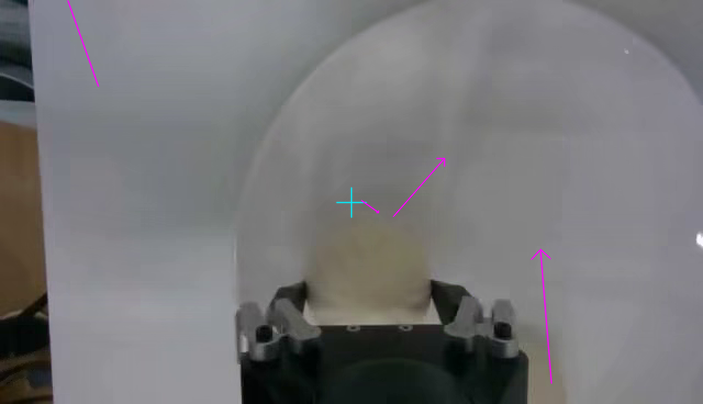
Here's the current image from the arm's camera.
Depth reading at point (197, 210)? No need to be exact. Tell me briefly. Roughly 232 mm from the viewpoint.
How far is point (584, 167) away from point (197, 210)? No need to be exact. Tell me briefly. Roughly 253 mm.
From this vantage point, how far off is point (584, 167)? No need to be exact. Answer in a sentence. It's 234 mm away.
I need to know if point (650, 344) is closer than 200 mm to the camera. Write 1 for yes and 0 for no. 0
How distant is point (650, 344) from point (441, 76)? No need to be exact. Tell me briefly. Roughly 239 mm in a straight line.
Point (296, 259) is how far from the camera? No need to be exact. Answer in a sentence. Point (296, 259) sits about 225 mm away.
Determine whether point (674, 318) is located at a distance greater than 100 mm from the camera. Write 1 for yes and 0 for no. 1
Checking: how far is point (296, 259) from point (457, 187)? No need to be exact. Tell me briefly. 112 mm or so.
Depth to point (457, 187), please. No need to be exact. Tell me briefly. About 231 mm.
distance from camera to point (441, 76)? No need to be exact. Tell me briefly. Roughly 213 mm.
